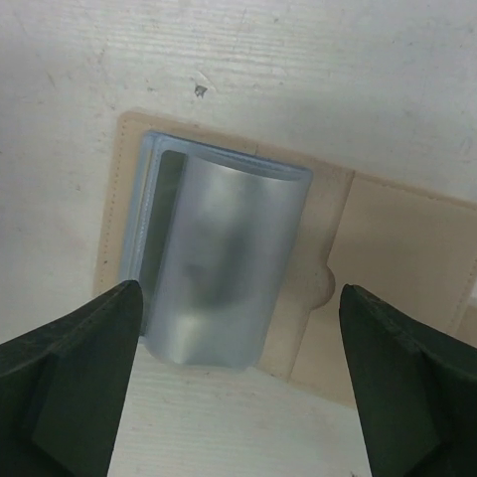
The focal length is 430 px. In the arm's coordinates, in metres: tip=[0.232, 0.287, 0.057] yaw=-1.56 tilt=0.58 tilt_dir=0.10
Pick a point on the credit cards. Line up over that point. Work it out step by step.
Credit cards: pixel (228, 238)
Spot straight below the gripper: (246, 249)
Error right in the picture ≈ -0.008 m
Error up in the picture ≈ 0.005 m
Picture right, in the arm's axes = (cos(yaw), sin(yaw)) = (cos(-1.56), sin(-1.56)) = (0.011, -1.000)
Picture up, in the arm's axes = (-sin(yaw), cos(yaw)) = (1.000, 0.011)
Move = error right × picture right + error up × picture up = -0.008 × (0.011, -1.000) + 0.005 × (1.000, 0.011) = (0.005, 0.008) m
New position = tip + move = (0.232, 0.287) + (0.005, 0.008) = (0.237, 0.295) m
Distance to move = √(0.005² + 0.008²) = 0.009 m
Lined up already (within 0.02 m)? 0.009 < 0.02, so yes
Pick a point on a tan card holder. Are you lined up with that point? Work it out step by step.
Tan card holder: pixel (411, 248)
Spot straight below the gripper: (246, 249)
Error right in the picture ≈ 0.074 m
Error up in the picture ≈ 0.000 m
Picture right, in the arm's axes = (cos(yaw), sin(yaw)) = (cos(-1.56), sin(-1.56)) = (0.011, -1.000)
Picture up, in the arm's axes = (-sin(yaw), cos(yaw)) = (1.000, 0.011)
Move = error right × picture right + error up × picture up = 0.074 × (0.011, -1.000) + 0.000 × (1.000, 0.011) = (0.001, -0.074) m
New position = tip + move = (0.232, 0.287) + (0.001, -0.074) = (0.233, 0.213) m
Distance to move = √(0.001² + (-0.074)²) = 0.074 m
Lined up (within 0.02 m)? 0.074 ≥ 0.02, so no
